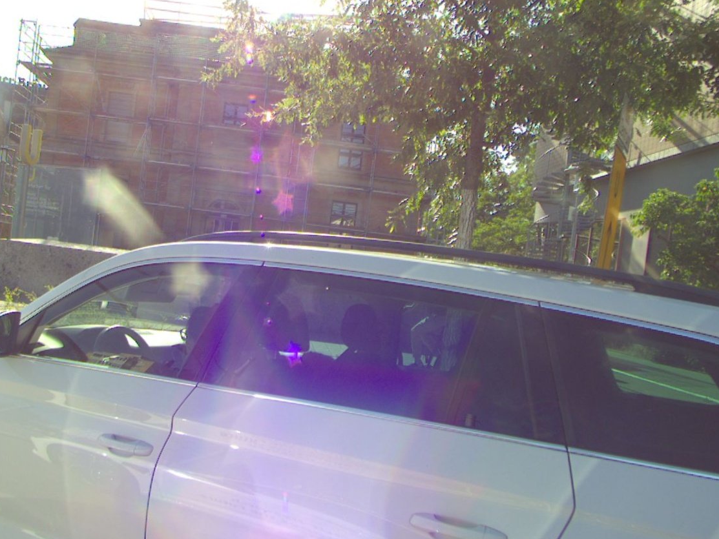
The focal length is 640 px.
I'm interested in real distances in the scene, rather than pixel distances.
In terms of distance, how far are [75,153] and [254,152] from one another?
29.8 feet

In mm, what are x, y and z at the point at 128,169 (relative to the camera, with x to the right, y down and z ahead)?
(-12066, -5066, 32064)

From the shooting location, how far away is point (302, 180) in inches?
1234

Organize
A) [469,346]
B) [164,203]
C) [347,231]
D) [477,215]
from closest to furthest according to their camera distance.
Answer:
[469,346] → [477,215] → [164,203] → [347,231]

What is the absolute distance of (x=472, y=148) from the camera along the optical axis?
4.95 meters

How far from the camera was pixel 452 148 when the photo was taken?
18.9ft

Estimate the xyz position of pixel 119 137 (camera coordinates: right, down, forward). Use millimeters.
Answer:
(-12597, -6682, 32217)

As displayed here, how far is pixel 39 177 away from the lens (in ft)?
75.7

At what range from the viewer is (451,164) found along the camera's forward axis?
5336mm

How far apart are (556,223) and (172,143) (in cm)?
2157

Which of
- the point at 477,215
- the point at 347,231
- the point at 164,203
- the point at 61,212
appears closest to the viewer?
the point at 477,215

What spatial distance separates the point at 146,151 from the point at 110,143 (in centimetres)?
229

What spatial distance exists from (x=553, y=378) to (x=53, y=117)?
35024 millimetres

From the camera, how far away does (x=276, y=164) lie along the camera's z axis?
31.5 meters

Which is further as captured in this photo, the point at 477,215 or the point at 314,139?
the point at 314,139

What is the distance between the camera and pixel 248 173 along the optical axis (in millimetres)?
31024

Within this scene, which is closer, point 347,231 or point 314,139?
point 314,139

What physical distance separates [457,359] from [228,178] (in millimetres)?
31165

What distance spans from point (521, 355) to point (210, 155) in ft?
104

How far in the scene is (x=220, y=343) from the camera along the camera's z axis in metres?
3.73

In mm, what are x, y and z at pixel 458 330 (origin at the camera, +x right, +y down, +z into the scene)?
(265, 163, 1812)

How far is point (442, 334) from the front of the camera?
6.11 feet

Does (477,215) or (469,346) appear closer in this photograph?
(469,346)
